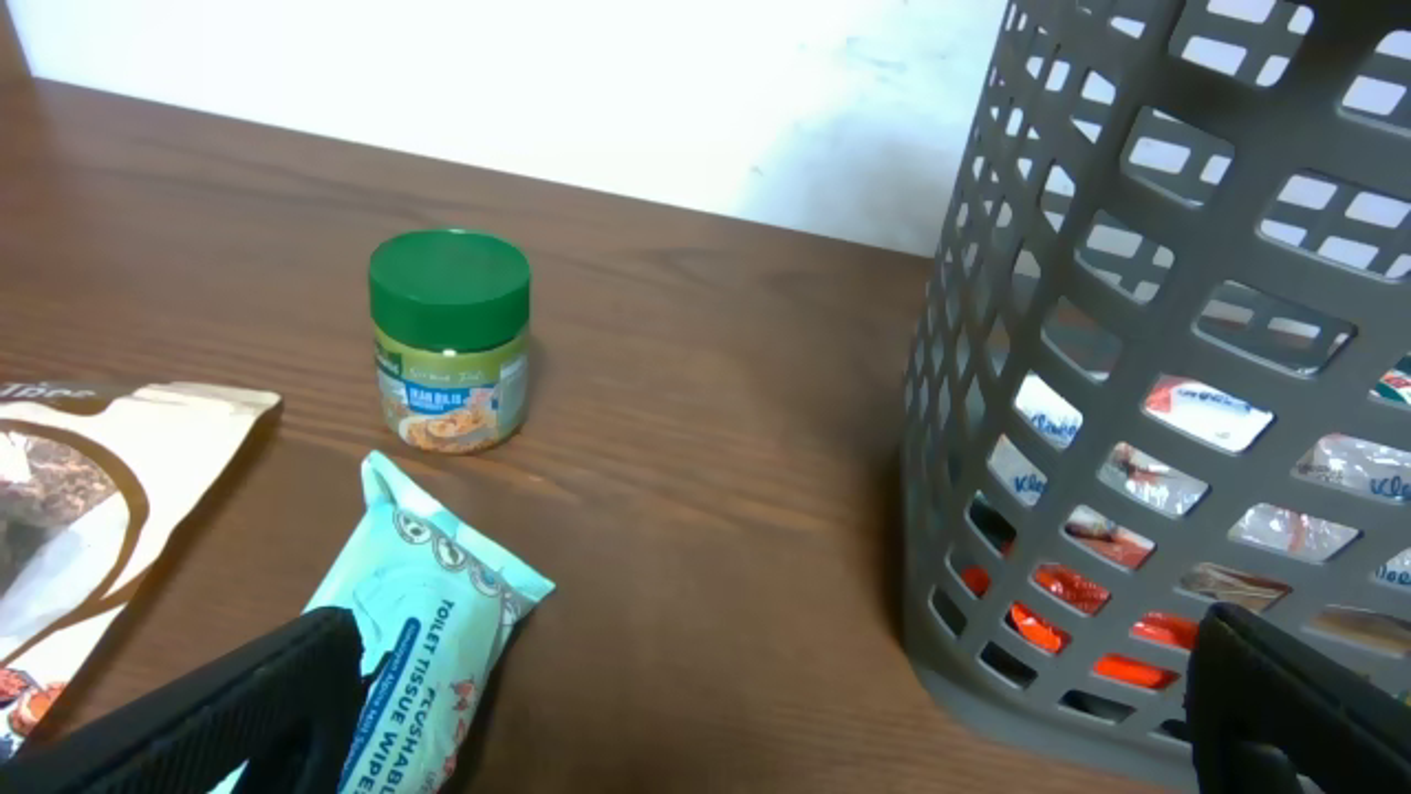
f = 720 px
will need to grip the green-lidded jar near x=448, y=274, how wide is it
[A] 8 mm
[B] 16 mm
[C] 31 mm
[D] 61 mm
D
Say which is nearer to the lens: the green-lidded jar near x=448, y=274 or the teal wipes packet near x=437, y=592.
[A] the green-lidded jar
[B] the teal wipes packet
B
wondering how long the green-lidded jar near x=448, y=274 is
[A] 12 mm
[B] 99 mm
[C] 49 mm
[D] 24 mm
B
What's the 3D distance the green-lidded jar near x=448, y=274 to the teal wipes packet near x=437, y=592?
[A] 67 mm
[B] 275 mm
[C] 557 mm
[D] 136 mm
D
